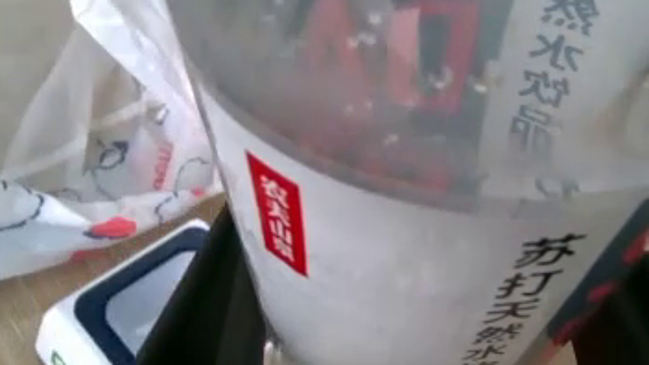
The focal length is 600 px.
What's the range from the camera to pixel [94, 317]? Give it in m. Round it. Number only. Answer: 0.33
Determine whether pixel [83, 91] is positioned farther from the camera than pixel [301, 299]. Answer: Yes.
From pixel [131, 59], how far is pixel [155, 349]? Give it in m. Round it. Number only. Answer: 0.34
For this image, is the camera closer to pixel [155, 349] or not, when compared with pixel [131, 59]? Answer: Yes.
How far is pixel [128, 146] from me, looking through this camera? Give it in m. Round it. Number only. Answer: 0.46
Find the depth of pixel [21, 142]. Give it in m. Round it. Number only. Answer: 0.42
